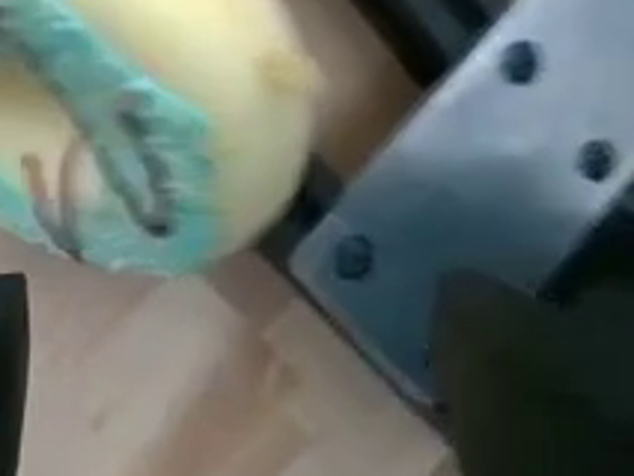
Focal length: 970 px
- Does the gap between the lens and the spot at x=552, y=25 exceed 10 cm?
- yes
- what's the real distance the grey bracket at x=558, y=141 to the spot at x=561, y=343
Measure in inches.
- Straight line: 6 in.
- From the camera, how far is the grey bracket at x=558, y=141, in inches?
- It's roughly 9 in from the lens.
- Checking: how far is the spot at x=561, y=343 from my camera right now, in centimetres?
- 9 cm.
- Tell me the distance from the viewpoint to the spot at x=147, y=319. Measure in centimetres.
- Depth: 21 cm.
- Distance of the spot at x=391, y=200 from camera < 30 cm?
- yes
